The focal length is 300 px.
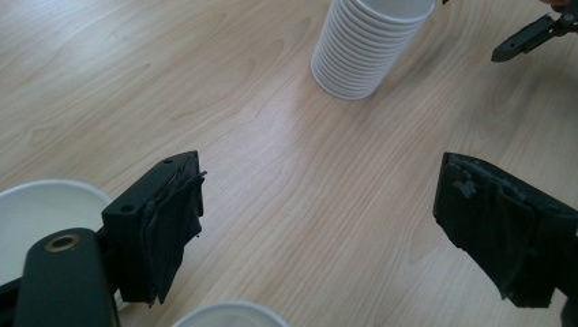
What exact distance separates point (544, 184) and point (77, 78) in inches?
17.67

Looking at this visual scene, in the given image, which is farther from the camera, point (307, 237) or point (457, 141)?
point (457, 141)

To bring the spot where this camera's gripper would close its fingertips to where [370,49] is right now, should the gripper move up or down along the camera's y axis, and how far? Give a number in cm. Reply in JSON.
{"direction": "up", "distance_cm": 9.7}

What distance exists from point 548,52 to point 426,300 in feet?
1.250

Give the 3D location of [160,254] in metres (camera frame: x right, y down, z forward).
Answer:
(-0.032, 0.022, 0.072)

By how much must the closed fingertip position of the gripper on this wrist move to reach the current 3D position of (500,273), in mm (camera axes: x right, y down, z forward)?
(44, 20, -39)

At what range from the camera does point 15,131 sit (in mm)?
221

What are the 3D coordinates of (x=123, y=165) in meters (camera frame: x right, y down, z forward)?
(-0.127, 0.001, 0.225)

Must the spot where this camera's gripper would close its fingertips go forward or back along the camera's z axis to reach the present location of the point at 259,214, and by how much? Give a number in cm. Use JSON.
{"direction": "forward", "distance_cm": 11.6}

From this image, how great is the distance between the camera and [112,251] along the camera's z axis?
0.217 feet

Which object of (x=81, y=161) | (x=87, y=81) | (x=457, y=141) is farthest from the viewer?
(x=457, y=141)

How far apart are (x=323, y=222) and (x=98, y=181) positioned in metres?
0.172

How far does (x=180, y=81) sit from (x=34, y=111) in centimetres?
11.3

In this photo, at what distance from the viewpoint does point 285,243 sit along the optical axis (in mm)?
224

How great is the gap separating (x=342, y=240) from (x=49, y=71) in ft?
0.916

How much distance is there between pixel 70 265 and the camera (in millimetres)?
57

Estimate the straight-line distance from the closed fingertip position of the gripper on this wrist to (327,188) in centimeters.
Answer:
13.8

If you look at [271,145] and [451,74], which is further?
[451,74]

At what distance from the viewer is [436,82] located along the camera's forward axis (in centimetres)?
32.5

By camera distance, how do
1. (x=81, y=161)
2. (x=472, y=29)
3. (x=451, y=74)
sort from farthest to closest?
(x=472, y=29)
(x=451, y=74)
(x=81, y=161)

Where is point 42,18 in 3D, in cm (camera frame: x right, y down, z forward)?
(-22.2, -13.1, 26.5)

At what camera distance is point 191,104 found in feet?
0.844

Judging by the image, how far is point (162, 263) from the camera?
7.4cm

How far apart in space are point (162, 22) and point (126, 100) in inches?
3.76

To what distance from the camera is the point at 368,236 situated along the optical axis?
0.238 meters

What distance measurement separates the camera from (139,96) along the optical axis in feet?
0.825

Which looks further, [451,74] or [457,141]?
[451,74]
